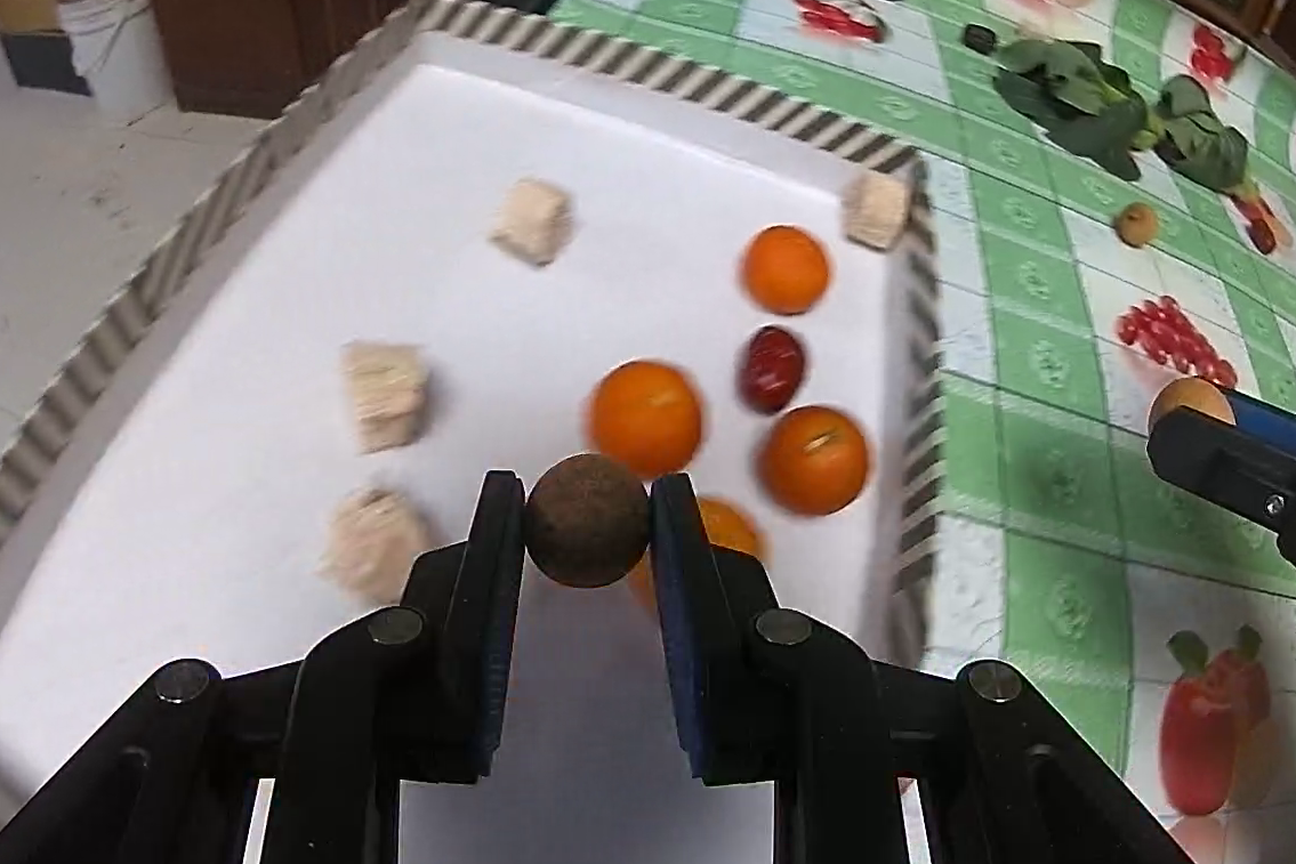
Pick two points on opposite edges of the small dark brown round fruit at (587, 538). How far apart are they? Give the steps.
True size ≈ 2.3 cm
Edges: (587, 452), (587, 588)
Apparent size = 588 − 452 = 136 px
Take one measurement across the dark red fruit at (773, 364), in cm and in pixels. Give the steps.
True size ≈ 2.6 cm
Edges: (748, 407), (792, 333)
Apparent size = √((792 − 748)² + (407 − 333)²) = 86 px
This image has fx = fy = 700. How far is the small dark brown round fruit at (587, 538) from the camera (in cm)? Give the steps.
Depth = focal length × true size / apparent size = 700 × 2.3 / 136 = 11.8 cm
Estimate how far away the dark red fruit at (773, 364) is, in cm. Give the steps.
Depth = focal length × true size / apparent size = 700 × 2.6 / 86 = 21.2 cm
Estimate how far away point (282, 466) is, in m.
0.179
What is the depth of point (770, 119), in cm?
26.9
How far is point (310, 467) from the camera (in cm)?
18.0
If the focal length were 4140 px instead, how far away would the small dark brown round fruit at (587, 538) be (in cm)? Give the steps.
Depth = focal length × true size / apparent size = 4140 × 2.3 / 136 = 70.0 cm
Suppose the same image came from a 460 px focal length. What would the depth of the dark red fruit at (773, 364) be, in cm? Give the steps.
Depth = focal length × true size / apparent size = 460 × 2.6 / 86 = 13.9 cm
